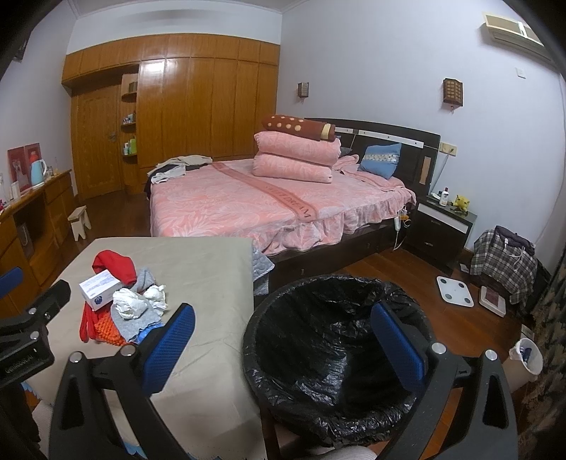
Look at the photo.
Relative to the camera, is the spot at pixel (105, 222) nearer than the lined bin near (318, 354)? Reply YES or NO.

NO

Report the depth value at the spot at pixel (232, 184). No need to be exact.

135 cm

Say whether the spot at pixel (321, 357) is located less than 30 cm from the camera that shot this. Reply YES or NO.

NO

